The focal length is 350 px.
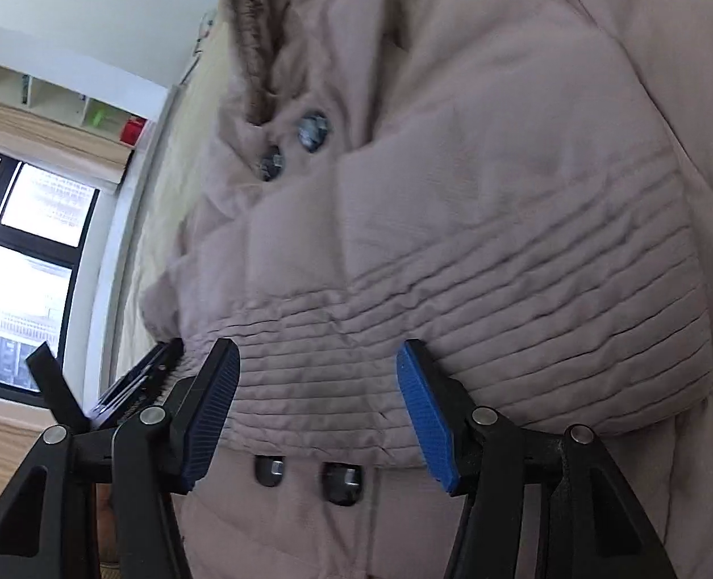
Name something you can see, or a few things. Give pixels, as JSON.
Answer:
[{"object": "ribbed waistband", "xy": [499, 314]}]

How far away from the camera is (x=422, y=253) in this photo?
0.133 m

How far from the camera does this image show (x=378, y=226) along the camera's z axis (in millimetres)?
141

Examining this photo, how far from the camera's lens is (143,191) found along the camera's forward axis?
142.2 cm

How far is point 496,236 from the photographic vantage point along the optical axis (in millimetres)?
112

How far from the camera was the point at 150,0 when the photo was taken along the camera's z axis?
3.903 feet

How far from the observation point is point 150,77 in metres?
1.483

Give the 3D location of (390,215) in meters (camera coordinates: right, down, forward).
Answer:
(0.014, -0.029, 0.137)

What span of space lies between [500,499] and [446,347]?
65 millimetres

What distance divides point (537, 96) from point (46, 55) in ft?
7.661

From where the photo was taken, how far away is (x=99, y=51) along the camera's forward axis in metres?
1.215

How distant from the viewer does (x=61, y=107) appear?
153.0cm

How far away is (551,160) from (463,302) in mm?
57

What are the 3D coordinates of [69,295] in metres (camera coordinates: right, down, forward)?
(-1.959, 0.084, 1.837)

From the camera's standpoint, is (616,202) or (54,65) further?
(54,65)

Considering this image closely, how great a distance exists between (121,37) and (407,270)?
2270 millimetres

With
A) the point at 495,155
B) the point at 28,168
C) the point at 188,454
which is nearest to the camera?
the point at 188,454

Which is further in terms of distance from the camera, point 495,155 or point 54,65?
point 54,65
